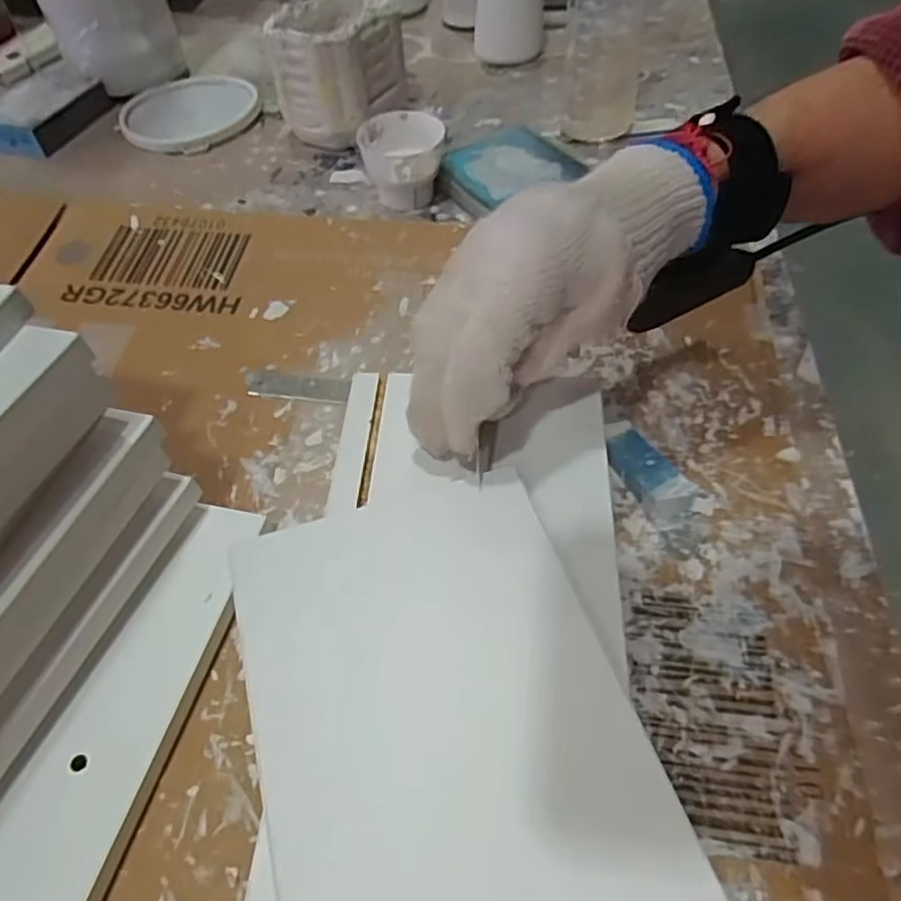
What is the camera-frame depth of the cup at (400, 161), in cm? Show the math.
Edge pixels: (400, 110), (400, 213)
Physical size parallel to the image plane: about 7.8 cm
Apparent size = 213 - 110 = 103 px
Focal length: about 650 px
Depth = focal length * physical size / apparent size = 650 * 7.8 / 103 = 49.2 cm
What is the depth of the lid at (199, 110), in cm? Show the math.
Edge pixels: (121, 133), (260, 98)
Physical size parallel to the image plane: about 13.2 cm
Apparent size = sqrt((260 - 121)^2 + (133 - 98)^2) = 143 px
Depth = focal length * physical size / apparent size = 650 * 13.2 / 143 = 60.0 cm
